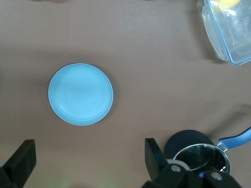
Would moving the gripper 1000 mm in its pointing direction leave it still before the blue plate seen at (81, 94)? no
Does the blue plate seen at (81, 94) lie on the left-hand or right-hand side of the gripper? left
